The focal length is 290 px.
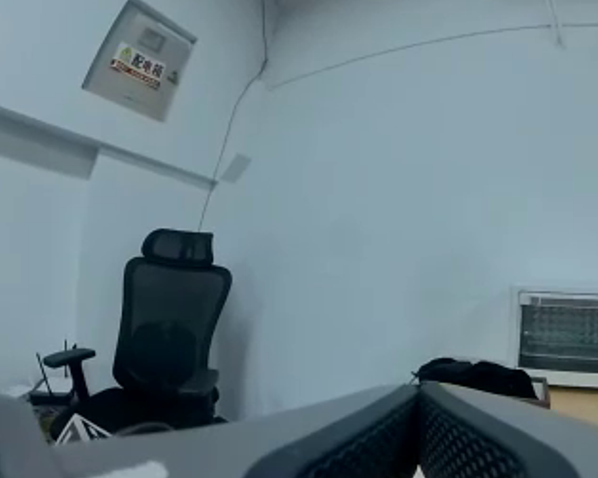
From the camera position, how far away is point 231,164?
172.7 centimetres

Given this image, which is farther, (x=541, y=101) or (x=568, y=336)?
(x=541, y=101)

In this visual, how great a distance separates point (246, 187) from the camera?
1.737 meters

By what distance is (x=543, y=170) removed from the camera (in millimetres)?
705

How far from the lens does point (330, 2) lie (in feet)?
5.248

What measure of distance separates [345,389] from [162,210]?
124.4 cm

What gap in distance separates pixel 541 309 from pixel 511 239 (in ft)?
1.143

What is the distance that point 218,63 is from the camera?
1.685 m

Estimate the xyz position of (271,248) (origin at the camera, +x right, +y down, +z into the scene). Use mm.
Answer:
(-138, 47, 1516)

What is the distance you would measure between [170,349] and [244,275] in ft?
1.784

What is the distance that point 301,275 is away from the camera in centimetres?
135.2

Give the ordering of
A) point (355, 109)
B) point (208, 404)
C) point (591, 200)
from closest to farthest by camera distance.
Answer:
point (591, 200)
point (208, 404)
point (355, 109)

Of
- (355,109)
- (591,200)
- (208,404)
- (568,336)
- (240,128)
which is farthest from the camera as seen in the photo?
(240,128)

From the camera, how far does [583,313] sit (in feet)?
1.367

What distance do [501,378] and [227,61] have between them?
6.721 ft

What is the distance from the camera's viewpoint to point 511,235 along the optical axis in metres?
0.759

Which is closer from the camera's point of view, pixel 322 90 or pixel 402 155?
pixel 402 155

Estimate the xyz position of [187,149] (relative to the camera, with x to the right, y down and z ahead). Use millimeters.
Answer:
(-615, -467, 1616)

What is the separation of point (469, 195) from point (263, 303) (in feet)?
3.604

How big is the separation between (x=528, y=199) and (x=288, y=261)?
3.515 ft

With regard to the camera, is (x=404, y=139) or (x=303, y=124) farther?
(x=303, y=124)

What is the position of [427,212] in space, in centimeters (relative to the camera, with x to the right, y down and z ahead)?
(45.9, -10.3, 98.0)

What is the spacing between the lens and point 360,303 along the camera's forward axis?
1121 mm
